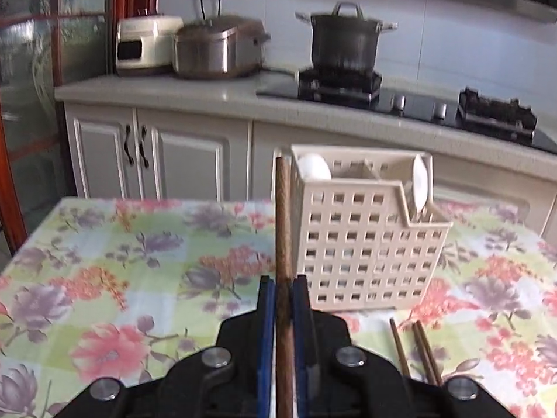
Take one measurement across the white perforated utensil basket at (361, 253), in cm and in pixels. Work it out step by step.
Physical span ≈ 16.1 cm
Opposite edges: (370, 149), (370, 308)
Span in pixels = 308 - 149 = 159 px
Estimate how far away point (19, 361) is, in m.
0.241
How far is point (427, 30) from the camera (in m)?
1.096
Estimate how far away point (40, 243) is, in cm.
40.8
